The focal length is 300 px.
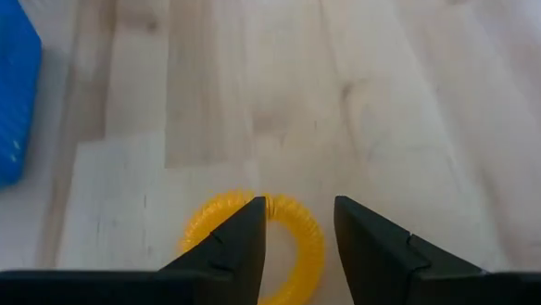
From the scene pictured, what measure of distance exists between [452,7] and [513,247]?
0.441 ft

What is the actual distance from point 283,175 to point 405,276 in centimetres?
7.8

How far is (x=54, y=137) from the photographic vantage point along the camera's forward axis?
0.149m

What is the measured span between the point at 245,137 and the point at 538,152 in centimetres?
13.2

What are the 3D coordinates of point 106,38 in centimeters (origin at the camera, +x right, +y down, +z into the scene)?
(-9.6, -6.7, 17.7)

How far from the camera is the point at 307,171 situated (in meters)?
0.134

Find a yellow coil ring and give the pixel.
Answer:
(296,233)

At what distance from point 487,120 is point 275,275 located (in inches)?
4.76

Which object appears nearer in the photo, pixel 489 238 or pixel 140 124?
pixel 489 238

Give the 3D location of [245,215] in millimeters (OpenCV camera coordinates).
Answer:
(-7, 18, 86)

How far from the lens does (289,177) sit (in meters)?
0.133

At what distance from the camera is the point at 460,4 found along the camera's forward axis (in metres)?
0.172

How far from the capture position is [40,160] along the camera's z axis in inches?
5.68

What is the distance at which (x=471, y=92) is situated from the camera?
0.480ft

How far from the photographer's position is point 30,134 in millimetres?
150

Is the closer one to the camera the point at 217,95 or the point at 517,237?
the point at 517,237

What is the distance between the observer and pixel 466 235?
118mm

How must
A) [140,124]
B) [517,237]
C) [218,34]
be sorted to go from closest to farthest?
[517,237] → [140,124] → [218,34]
